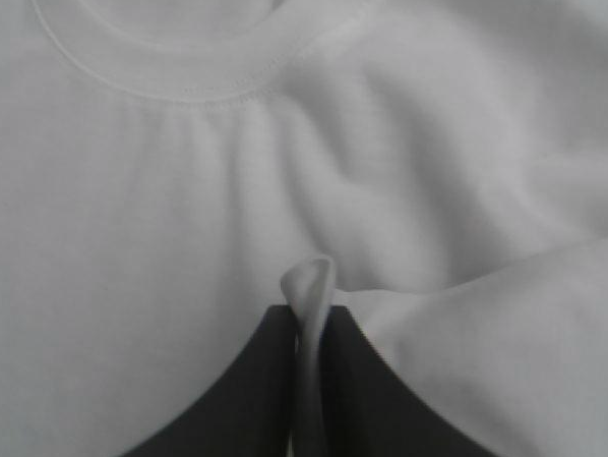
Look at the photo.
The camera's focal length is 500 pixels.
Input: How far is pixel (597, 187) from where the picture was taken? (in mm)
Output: 161
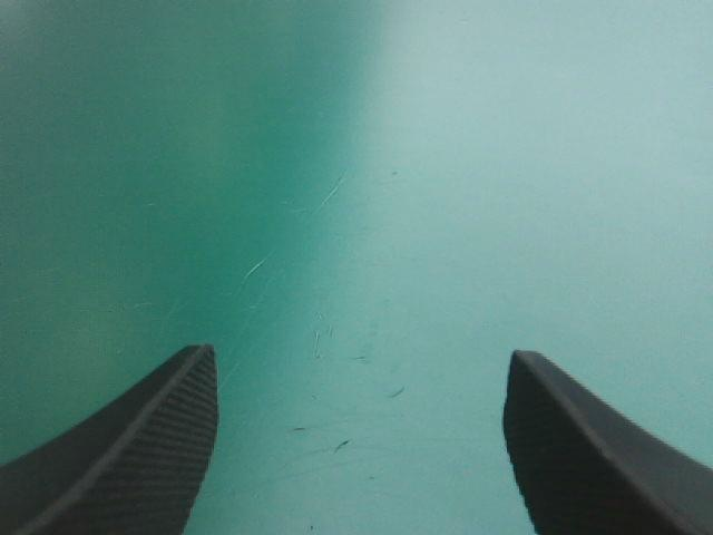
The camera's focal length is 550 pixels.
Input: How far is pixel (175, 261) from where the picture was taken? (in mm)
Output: 297
